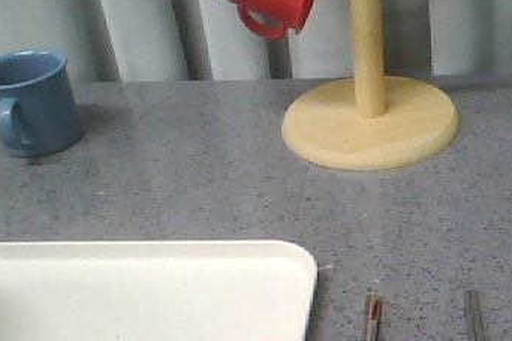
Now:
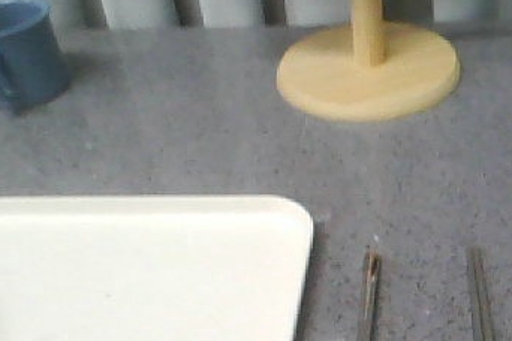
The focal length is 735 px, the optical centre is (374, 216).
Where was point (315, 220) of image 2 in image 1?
[318, 264]
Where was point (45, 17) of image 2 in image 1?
[62, 69]
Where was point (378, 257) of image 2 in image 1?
[378, 300]
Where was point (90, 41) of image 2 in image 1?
[103, 93]
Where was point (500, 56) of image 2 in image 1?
[496, 107]
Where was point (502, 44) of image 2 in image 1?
[498, 96]
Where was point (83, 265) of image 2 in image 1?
[94, 306]
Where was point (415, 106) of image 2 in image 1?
[415, 155]
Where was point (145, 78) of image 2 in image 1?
[156, 128]
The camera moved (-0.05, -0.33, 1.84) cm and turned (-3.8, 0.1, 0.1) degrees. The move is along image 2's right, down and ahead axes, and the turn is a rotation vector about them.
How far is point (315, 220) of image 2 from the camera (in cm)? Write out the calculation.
In image 1: (318, 264)
Lens distortion: small
With the camera's turn undone = (318, 264) rotated by (3.8, -0.1, -0.1) degrees = (317, 215)
Disparity in y = 215 - 220 = -5 px, too small to triangulate
Depth ≈ 46.1 cm
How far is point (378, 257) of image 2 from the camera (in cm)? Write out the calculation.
In image 1: (378, 300)
Lens distortion: small
With the camera's turn undone = (378, 300) rotated by (3.8, -0.1, -0.1) degrees = (377, 251)
Disparity in y = 251 - 257 = -6 px, too small to triangulate
Depth ≈ 43.1 cm
